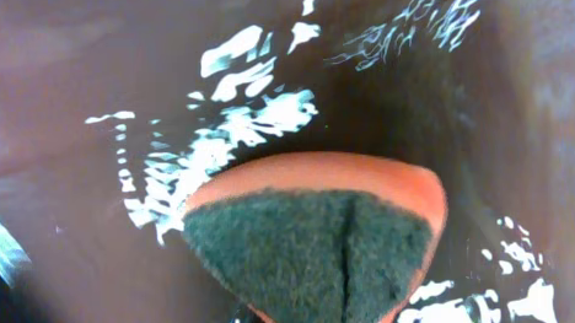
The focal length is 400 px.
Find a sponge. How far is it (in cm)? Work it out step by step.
Pixel: (313, 252)
Edge pixels: (252, 305), (378, 197)
Size in pixels = √((378 - 252)² + (305 - 197)²) = 166 px
True size ≈ 3.3 cm
Distance from the camera = focal length × true size / size in pixels = 400 × 3.3 / 166 = 8.0 cm
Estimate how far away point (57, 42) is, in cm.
8.9
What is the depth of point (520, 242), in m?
0.102
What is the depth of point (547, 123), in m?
0.093
